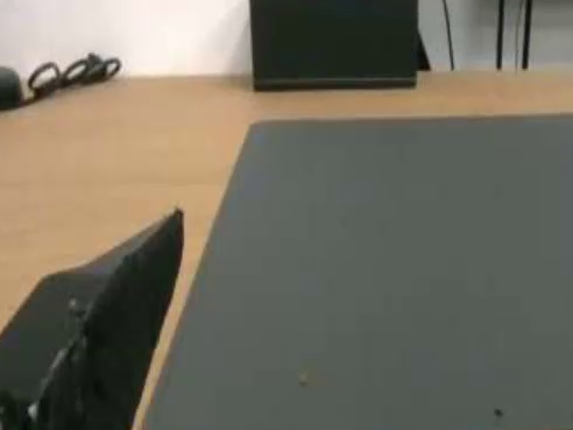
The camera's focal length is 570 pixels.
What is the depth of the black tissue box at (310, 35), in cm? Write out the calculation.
True size ~ 19.9 cm
Opposite edges: (252, 36), (417, 34)
Apparent size = sqrt((417 - 252)**2 + (36 - 34)**2) = 165 px
Distance from the camera = focal length * true size / apparent size = 570 * 19.9 / 165 = 68.7 cm
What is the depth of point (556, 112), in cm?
58.7
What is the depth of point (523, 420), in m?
0.212
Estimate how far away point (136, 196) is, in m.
0.399
